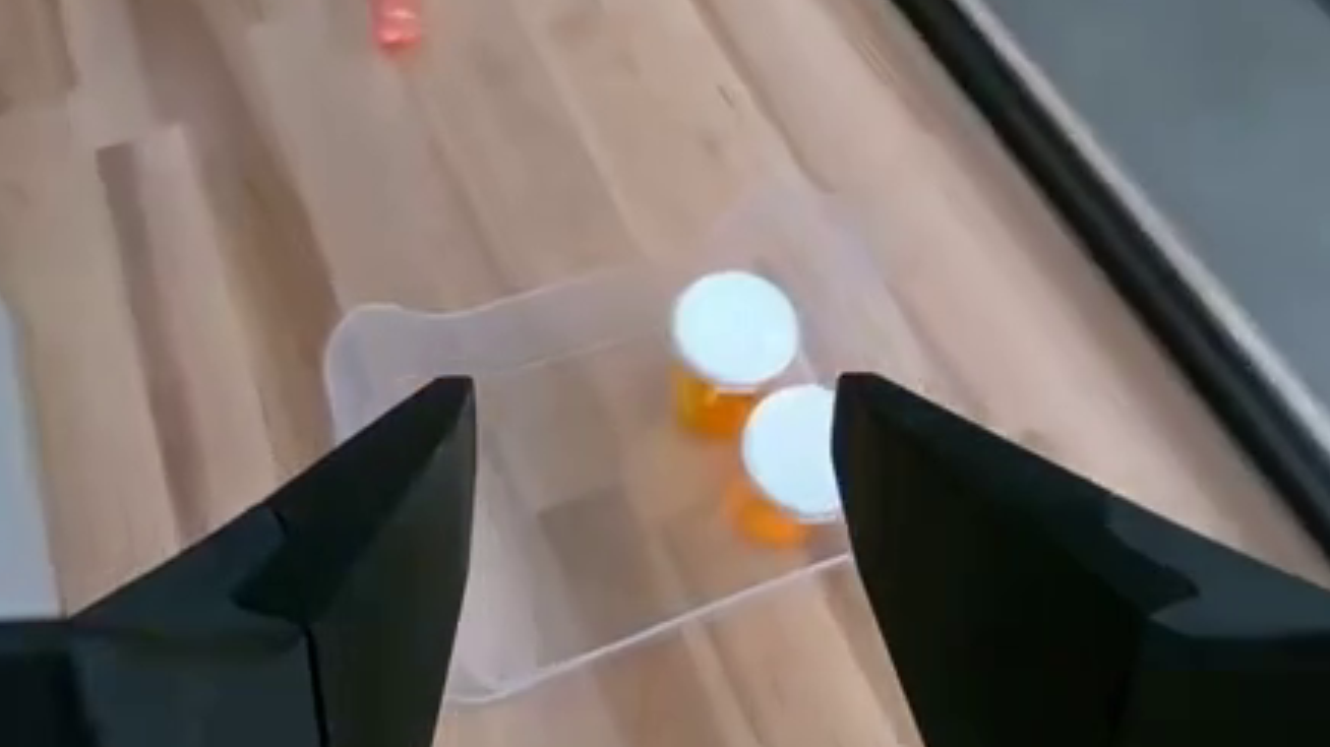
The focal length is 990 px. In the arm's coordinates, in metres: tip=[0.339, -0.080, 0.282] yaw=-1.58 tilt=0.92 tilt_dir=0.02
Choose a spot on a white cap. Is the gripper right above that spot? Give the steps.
White cap: pixel (733, 321)
Where the gripper would land: (632, 717)
Gap right in the picture ≈ 0.038 m
Gap up in the picture ≈ 0.121 m
Picture right, in the arm's axes = (cos(yaw), sin(yaw)) = (cos(-1.58), sin(-1.58)) = (-0.009, -1.000)
Picture up, in the arm's axes = (-sin(yaw), cos(yaw)) = (1.000, -0.009)
Move = gap right × picture right + gap up × picture up = 0.038 × (-0.009, -1.000) + 0.121 × (1.000, -0.009) = (0.121, -0.039) m
Target = tip + move = (0.339, -0.080) + (0.121, -0.039) = (0.460, -0.119) m
Distance to move = √(0.121² + (-0.039)²) = 0.127 m
Lined up (within 0.02 m)? 0.127 ≥ 0.02, so no
